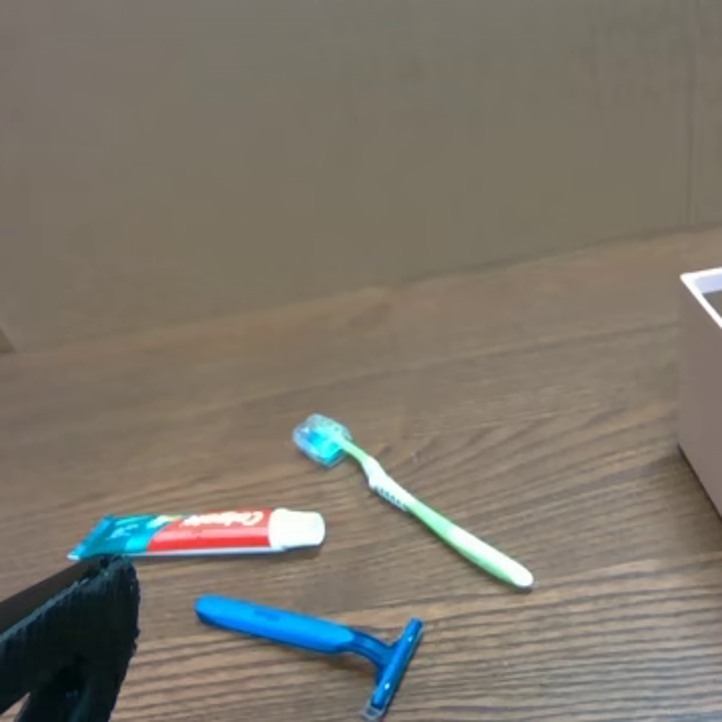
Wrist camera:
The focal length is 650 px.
**Question:** Test item: indicate whether the white-capped toothpaste tube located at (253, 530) is located left or right of the gripper.
**Answer:** left

**Question:** Please estimate how far the blue razor lies ahead of the gripper tips along its pointing axis. Answer in inches. Just the number.
**Answer:** 5.3

**Question:** is the toothbrush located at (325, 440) left of the jaws
True or false?
**Answer:** True.

**Question:** how far left or right do the fingers have to go to be in line with the blue razor
Answer in inches. Just the number. Count right as positive.
**Answer:** -2.9

